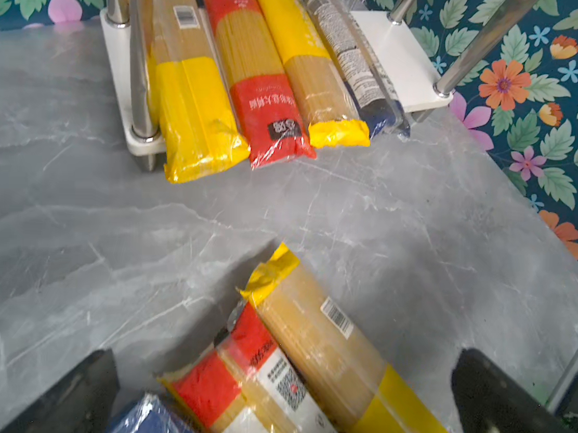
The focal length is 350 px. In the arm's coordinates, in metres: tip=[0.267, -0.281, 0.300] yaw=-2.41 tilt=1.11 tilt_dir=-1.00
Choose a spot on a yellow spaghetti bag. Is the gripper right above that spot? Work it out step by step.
Yellow spaghetti bag: at (337, 127)
Spot straight below the gripper: (199, 409)
Gap right in the picture ≈ 0.116 m
Gap up in the picture ≈ 0.263 m
Picture right, in the arm's axes = (cos(yaw), sin(yaw)) = (cos(-2.41), sin(-2.41)) = (-0.744, -0.668)
Picture up, in the arm's axes = (-sin(yaw), cos(yaw)) = (0.668, -0.744)
Move = gap right × picture right + gap up × picture up = 0.116 × (-0.744, -0.668) + 0.263 × (0.668, -0.744) = (0.089, -0.273) m
Goal = tip + move = (0.267, -0.281) + (0.089, -0.273) = (0.356, -0.554) m
Length of the move = √(0.089² + (-0.273)²) = 0.287 m
Lined up (within 0.02 m)? 0.287 ≥ 0.02, so no
